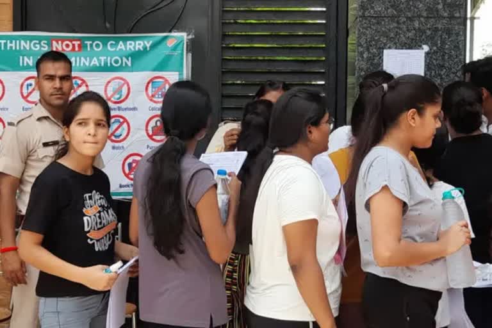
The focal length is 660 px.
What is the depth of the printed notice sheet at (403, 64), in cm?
465.6
